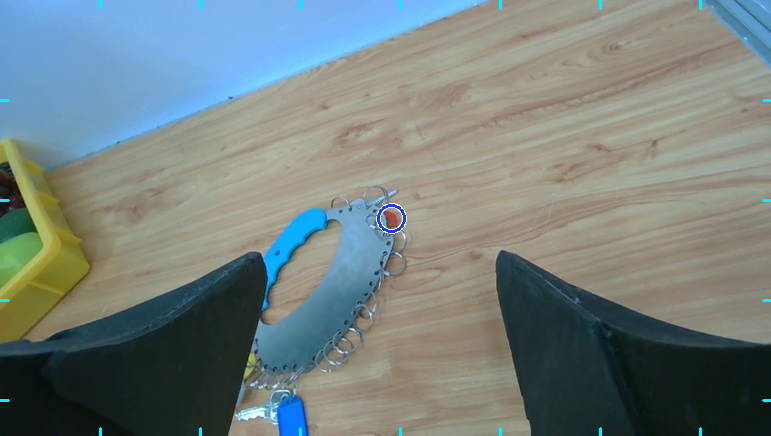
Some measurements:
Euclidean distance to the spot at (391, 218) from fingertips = 0.21 metres
